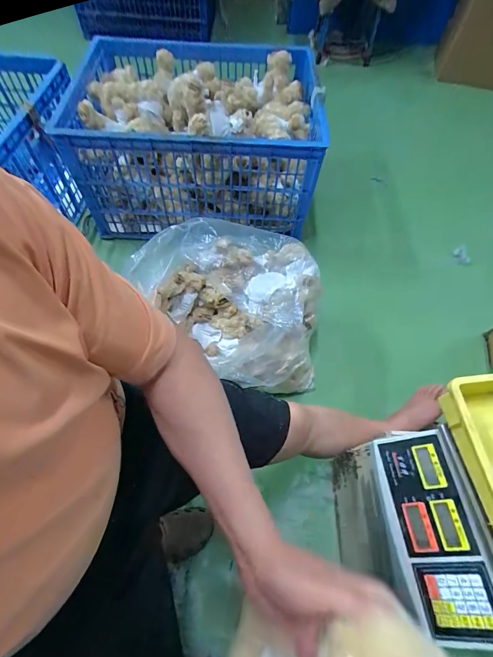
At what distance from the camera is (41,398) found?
23.4cm

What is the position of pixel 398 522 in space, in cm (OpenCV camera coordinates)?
(23.2, 29.5, 49.7)

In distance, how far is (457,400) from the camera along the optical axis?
45.3cm

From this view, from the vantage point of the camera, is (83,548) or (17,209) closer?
(17,209)

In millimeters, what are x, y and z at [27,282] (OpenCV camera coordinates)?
(-148, -31, 221)

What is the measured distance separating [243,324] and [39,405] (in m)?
0.720

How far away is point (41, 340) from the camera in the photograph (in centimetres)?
22.8

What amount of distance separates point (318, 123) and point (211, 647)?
1.496 m

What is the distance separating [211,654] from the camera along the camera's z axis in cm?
70.0

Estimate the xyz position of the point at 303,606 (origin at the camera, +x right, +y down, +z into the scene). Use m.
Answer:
(0.050, 0.246, 0.288)

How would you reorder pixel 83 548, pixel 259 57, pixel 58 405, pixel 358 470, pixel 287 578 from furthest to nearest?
pixel 259 57
pixel 358 470
pixel 83 548
pixel 287 578
pixel 58 405

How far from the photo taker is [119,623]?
42.5 centimetres

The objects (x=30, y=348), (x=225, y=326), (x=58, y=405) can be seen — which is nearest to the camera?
(x=30, y=348)

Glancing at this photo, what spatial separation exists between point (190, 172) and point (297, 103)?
46.1 cm

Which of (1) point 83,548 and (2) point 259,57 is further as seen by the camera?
(2) point 259,57

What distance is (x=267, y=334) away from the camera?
2.957 feet

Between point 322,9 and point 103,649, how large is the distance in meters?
1.906

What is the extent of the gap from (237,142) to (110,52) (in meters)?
0.667

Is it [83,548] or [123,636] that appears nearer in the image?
[83,548]

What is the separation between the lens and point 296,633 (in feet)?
1.025

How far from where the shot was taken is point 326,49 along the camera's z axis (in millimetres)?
1621

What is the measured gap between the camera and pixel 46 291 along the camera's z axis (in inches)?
9.20

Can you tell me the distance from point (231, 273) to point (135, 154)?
1.583 feet
